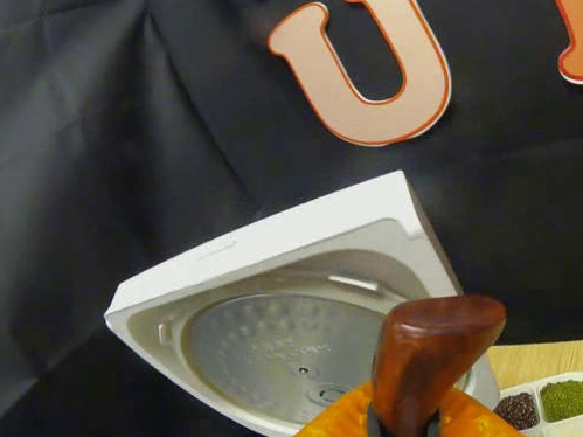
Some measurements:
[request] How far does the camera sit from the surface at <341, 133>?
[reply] 62.4 centimeters
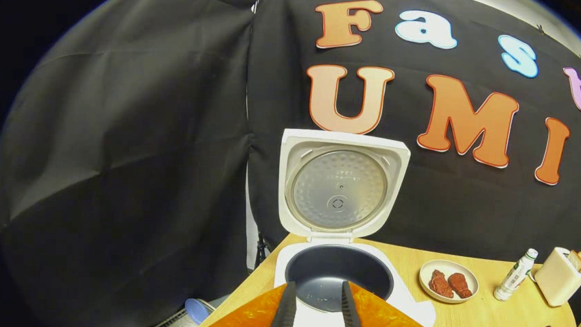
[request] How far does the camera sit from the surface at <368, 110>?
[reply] 73.2 centimeters
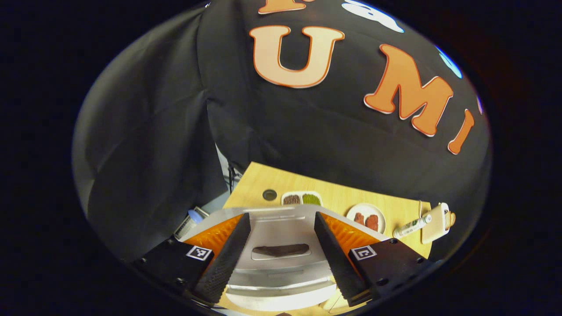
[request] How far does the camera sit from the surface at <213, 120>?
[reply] 73.0 centimeters
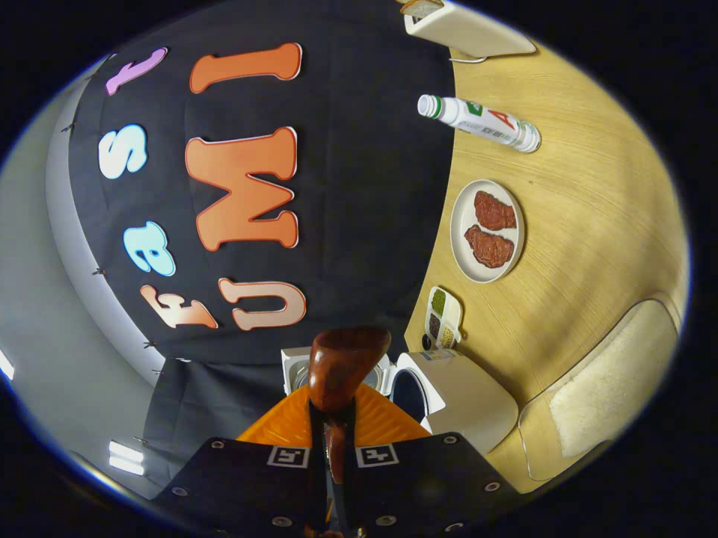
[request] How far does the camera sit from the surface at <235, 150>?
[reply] 47.4 centimeters
